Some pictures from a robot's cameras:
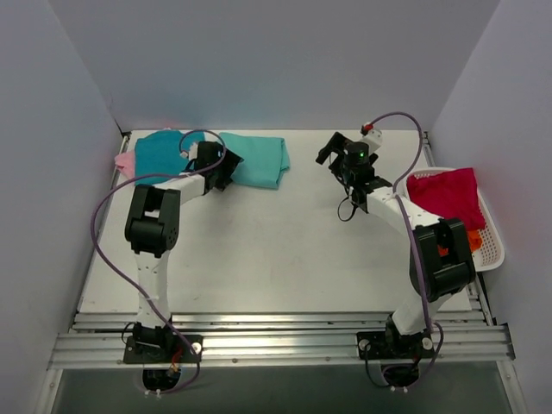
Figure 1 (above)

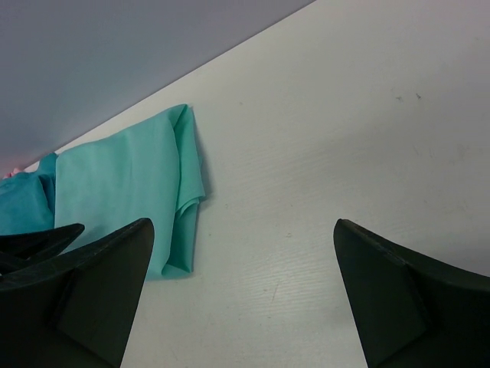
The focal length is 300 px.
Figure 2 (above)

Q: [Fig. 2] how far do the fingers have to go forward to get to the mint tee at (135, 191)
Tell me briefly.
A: Estimated 17.5 cm.
